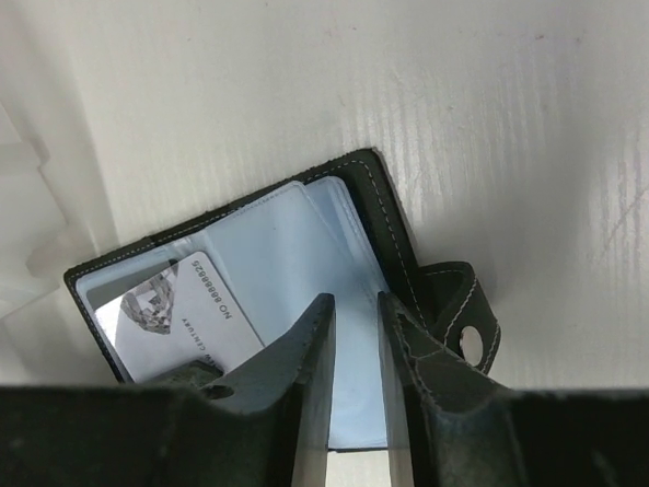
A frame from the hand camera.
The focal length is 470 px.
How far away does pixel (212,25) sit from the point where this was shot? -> 158 millimeters
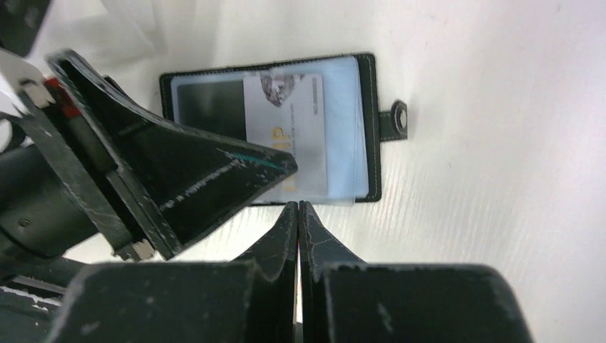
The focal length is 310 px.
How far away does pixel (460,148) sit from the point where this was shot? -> 208 millimeters
